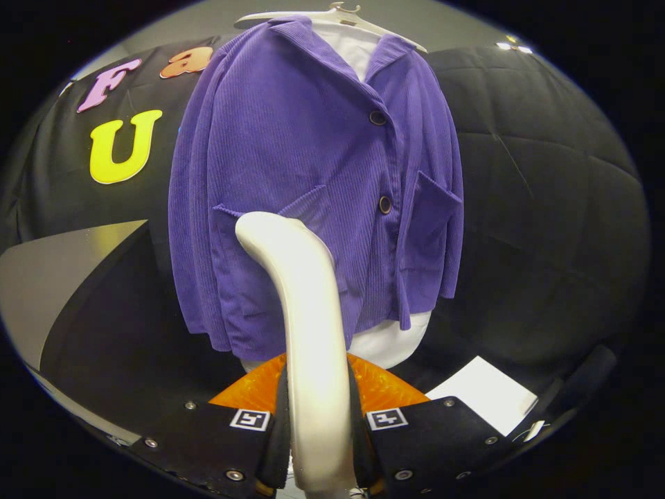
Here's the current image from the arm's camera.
From the lens, the purple ribbed-knit jacket at x=298, y=167 is about 222 millimeters away.
The photo places point x=495, y=322 at a depth of 572 millimeters.
Looking at point x=373, y=367 and point x=470, y=371, the camera sits closer to point x=373, y=367.
Looking through the camera, point x=438, y=125 is about 263 millimeters away.
In this image, the depth of point x=242, y=330 is roughly 241 millimeters.
Point x=352, y=331 sits 264 millimeters from the camera.
The photo places point x=156, y=208 at a depth of 587 millimeters.
